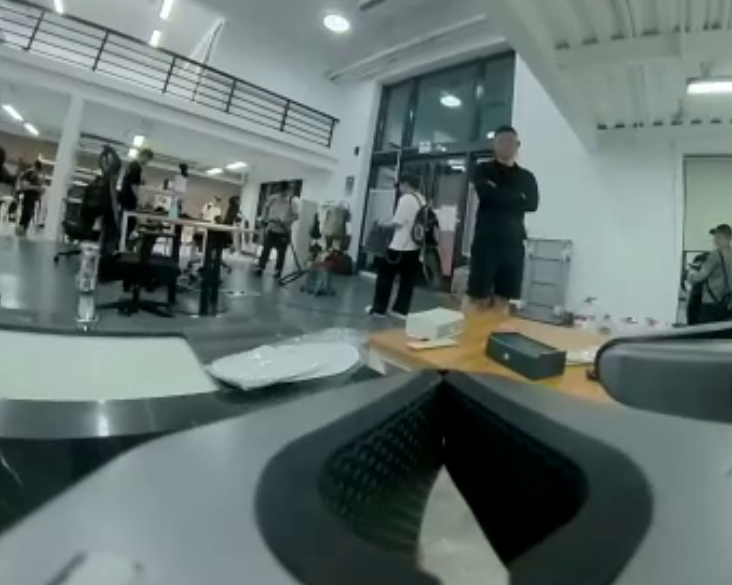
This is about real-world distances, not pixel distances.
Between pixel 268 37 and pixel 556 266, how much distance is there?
7.083 meters

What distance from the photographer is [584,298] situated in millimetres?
3561

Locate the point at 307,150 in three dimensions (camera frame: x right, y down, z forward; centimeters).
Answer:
(-132.8, -295.4, 653.3)

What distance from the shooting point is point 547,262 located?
3762 mm

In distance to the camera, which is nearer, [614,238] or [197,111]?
[614,238]

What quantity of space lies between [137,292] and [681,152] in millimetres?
5479

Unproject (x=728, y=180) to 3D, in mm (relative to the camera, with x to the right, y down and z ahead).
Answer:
(4114, -1040, 2153)

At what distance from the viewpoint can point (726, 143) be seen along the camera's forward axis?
2033 millimetres

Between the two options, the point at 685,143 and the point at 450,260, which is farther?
the point at 450,260

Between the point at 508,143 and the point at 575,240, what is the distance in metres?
2.423

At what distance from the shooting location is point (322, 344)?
2.416ft

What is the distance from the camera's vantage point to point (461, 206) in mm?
5068

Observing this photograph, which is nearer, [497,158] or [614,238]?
[497,158]

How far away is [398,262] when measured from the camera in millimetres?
3672

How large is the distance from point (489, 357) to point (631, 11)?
2.410 metres

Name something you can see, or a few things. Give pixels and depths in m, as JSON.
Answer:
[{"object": "bag", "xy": [290, 361], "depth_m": 0.636}]

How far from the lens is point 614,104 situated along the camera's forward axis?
7.949 feet

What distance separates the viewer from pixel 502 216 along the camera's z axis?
197.4 centimetres
